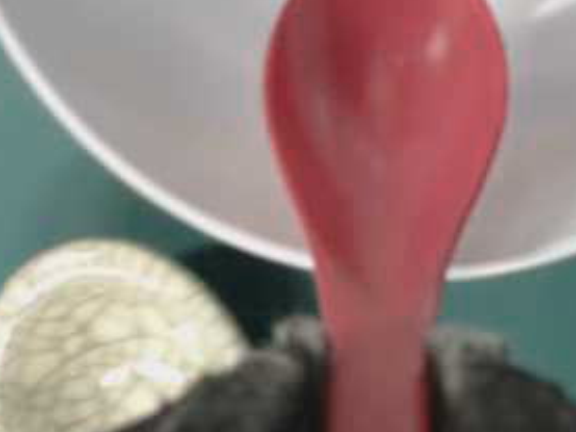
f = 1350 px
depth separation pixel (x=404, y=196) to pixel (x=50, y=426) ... 9.1 cm
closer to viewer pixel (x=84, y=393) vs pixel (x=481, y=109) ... pixel (x=481, y=109)
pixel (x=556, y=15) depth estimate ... 22.9 cm
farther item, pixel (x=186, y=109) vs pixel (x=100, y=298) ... pixel (x=100, y=298)
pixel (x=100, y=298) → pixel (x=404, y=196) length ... 9.7 cm
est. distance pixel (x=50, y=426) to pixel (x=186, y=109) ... 8.3 cm
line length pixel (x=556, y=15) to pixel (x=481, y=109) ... 5.0 cm
